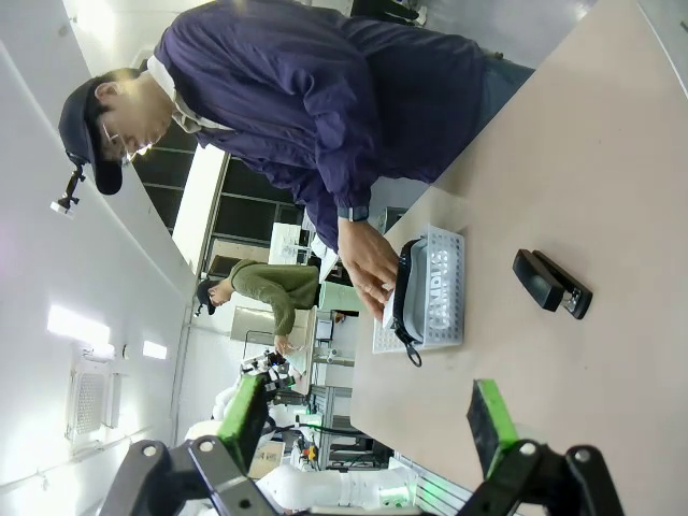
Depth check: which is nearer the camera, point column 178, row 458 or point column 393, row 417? point column 178, row 458
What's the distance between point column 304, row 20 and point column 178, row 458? 66.4 cm
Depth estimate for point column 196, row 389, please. 502.2 cm
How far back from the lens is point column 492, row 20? 212.3 cm
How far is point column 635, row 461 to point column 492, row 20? 272.7 cm
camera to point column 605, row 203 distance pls 34.1 cm
